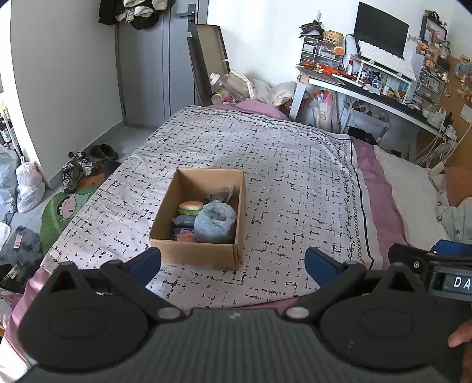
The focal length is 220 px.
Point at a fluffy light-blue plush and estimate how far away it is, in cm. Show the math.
Position in the image: (215, 220)
Endpoints: (194, 221), (234, 223)
Size in the image = sqrt((234 - 194)^2 + (223 - 221)^2) = 40 px
Actual size ≈ 7.0 cm
Depth = focal length * actual size / size in the image = 220 * 7.0 / 40 = 38.5 cm
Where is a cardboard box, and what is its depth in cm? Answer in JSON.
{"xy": [191, 184], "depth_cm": 51.2}
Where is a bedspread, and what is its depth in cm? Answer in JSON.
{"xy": [309, 196], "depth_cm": 56.9}
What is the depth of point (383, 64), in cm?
76.8
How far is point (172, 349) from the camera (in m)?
0.044
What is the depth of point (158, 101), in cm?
154.6
